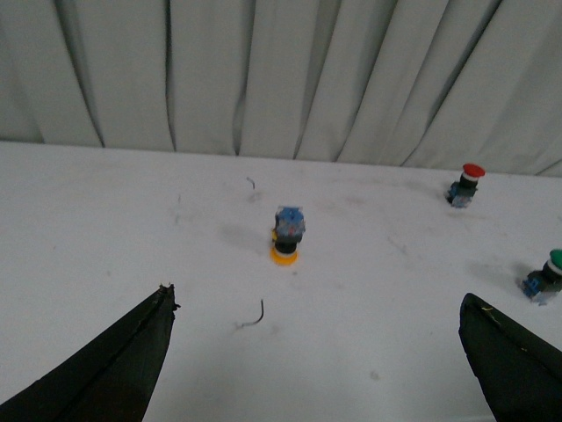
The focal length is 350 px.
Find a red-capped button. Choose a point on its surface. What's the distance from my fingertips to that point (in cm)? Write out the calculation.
Where the fingertips would meet: at (311, 289), depth: about 10.2 cm
Red-capped button: at (471, 169), depth: about 60.7 cm
Forward = object depth - fingertip depth = 60.7 - 10.2 = 50.5 cm
Right of the fingertips: about 32.3 cm
Down from the fingertips: about -10.3 cm
Total distance = sqrt(forward^2 + right^2 + down^2) = sqrt(50.5^2 + 32.3^2 + (-10.3)^2) = 60.8 cm
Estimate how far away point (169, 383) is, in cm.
33.2
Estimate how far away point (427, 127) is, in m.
0.660
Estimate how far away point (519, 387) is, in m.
0.077
